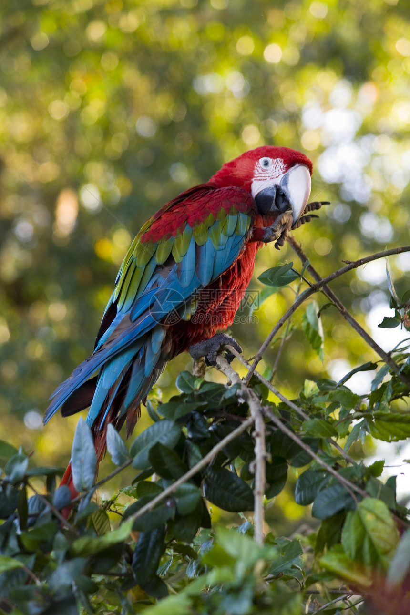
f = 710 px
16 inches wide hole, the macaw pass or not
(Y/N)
Y
